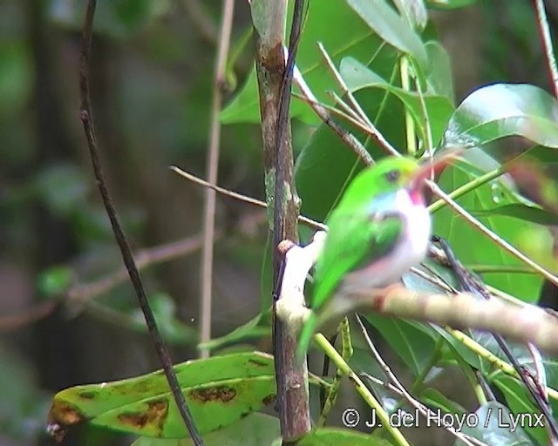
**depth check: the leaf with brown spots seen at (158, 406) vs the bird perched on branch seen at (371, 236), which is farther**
The leaf with brown spots.

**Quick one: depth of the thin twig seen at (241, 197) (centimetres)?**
62.3 centimetres.

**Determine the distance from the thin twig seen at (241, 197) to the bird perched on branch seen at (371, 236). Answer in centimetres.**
12.0 centimetres.

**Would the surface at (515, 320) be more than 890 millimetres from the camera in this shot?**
No.

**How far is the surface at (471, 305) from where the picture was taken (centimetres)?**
42.1 centimetres.

